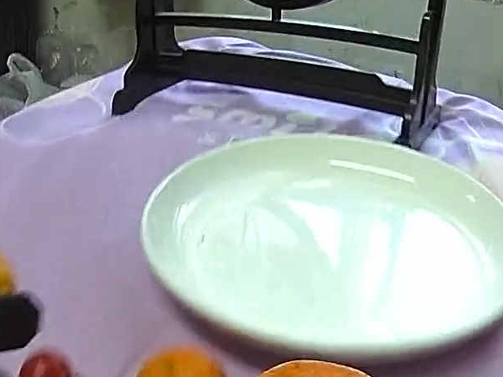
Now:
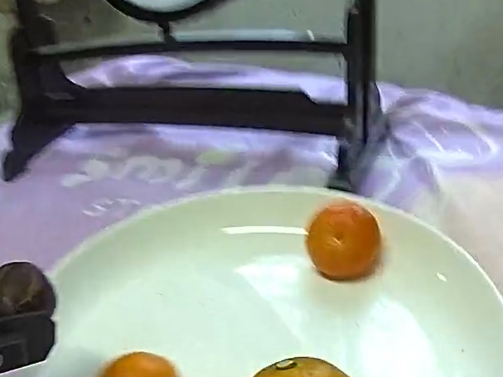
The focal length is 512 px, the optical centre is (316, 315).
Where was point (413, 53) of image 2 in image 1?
[464, 71]
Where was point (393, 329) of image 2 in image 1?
[435, 237]
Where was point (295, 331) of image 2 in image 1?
[365, 229]
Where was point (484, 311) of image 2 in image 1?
[502, 228]
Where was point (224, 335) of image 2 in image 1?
[312, 225]
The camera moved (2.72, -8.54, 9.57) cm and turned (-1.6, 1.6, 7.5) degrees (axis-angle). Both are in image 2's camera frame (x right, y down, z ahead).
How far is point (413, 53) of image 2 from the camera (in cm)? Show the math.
In image 1: (464, 71)
Lens distortion: too large to triangulate
Estimated depth ≈ 90.4 cm
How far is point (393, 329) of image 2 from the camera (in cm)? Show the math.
In image 1: (435, 237)
Lens distortion: small
Without the rotation = (435, 237) rotated by (1.6, -1.6, -7.5) degrees = (409, 209)
Disparity in y = 209 - 329 = -120 px
Pixels from centre = 209 - 315 = -106 px
Depth = (focal length × move down - pixels from centre × move ahead) / disparity = (512 × (-8.54) - (-106) × 9.57) / (-120) = (-4372.48 - (-1014.42)) / (-120) = -3358.06 / (-120) = 28.0 cm
